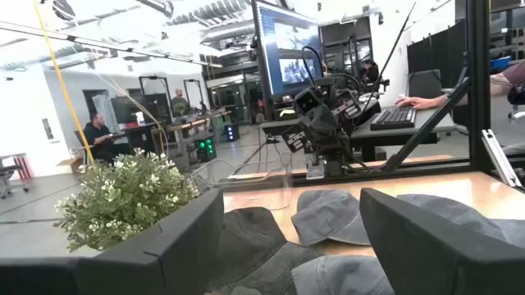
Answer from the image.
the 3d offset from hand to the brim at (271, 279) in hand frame 0.2 centimetres to the left, 23.4 centimetres down, 18.2 centimetres forward
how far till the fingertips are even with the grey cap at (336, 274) 13.6 centimetres
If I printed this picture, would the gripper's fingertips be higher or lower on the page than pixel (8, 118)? lower
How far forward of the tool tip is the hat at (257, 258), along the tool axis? 21.8 centimetres
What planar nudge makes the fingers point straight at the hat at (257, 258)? 2.1 centimetres to the left, 23.0 centimetres down
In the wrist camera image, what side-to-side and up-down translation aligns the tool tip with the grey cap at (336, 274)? 7.1 centimetres to the right, 17.9 centimetres down
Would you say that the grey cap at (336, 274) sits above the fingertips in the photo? no
